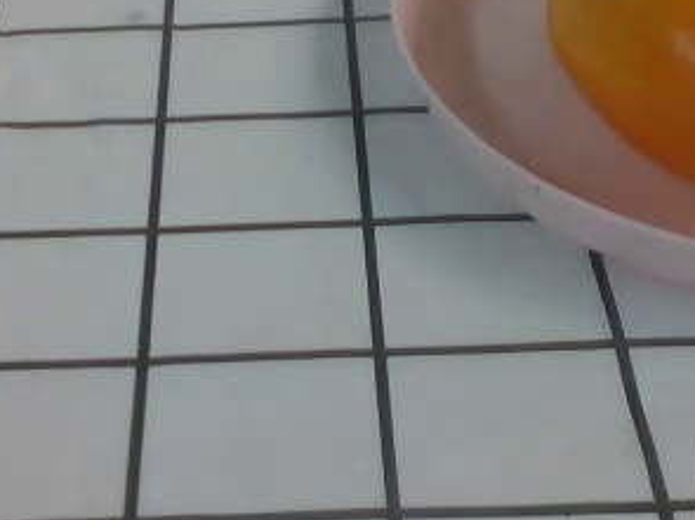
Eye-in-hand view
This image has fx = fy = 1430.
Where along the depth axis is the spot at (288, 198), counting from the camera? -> 32.9 centimeters.
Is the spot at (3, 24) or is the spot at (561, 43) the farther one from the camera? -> The spot at (3, 24).
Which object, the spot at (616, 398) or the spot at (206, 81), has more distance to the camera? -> The spot at (206, 81).
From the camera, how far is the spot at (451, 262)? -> 31.4 centimeters.
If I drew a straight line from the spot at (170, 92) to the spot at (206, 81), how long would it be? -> 1.0 centimeters.
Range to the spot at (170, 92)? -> 36.0 centimeters.
